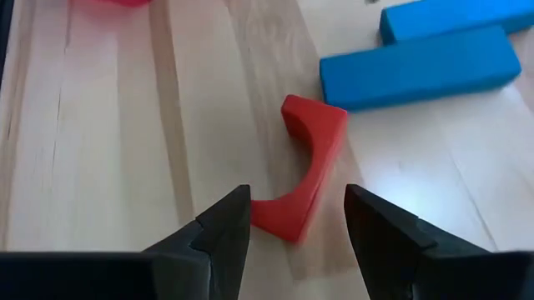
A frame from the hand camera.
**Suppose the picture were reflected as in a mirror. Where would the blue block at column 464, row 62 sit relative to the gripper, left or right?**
left

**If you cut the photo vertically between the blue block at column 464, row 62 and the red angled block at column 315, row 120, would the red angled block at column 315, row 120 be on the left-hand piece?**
yes

